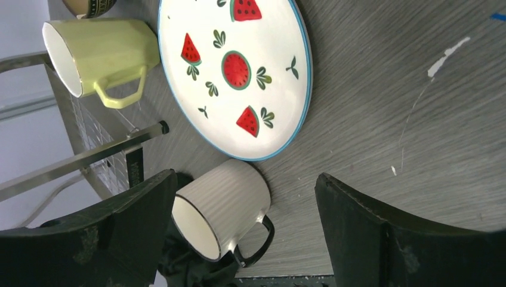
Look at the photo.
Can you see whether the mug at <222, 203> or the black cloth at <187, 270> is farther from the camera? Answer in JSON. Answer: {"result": "black cloth"}
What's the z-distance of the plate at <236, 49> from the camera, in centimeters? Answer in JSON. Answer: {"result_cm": 25.2}
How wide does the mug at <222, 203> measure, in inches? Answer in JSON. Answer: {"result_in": 4.4}
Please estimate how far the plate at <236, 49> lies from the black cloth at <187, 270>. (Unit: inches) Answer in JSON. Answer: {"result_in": 14.2}
